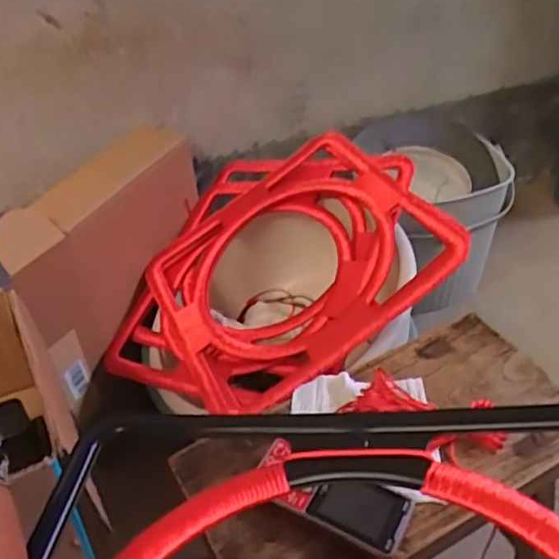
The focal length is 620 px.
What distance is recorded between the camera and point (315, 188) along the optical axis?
0.896 metres

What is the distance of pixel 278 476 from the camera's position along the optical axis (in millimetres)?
323

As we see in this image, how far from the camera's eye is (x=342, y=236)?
82.6 centimetres

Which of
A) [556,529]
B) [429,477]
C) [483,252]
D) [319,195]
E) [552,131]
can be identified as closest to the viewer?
[556,529]

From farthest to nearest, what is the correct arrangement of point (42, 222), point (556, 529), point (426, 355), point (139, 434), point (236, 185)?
point (236, 185) > point (139, 434) > point (42, 222) > point (426, 355) > point (556, 529)

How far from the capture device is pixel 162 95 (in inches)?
37.24

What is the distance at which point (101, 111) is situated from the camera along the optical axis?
92.1cm

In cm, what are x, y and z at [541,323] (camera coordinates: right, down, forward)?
(57.6, 9.6, 134.7)

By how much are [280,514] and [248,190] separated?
618mm

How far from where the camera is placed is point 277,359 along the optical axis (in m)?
0.733

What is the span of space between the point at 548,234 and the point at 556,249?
41 mm

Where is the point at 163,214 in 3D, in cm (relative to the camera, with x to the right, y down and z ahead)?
(-18.7, -10.4, 99.0)

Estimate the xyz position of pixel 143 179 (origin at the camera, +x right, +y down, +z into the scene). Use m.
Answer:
(-0.202, -0.148, 0.913)

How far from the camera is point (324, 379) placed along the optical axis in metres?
0.630

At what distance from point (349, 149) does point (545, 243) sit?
0.682 m

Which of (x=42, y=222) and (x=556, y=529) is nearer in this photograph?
(x=556, y=529)

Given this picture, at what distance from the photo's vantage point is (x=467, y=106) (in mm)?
1262

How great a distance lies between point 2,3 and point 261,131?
54.3 cm

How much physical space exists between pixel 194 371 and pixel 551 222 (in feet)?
3.280

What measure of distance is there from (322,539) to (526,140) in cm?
120.2

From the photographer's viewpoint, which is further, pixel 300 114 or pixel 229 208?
pixel 300 114

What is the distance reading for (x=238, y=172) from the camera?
106.8 centimetres

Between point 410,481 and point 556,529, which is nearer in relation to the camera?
point 556,529
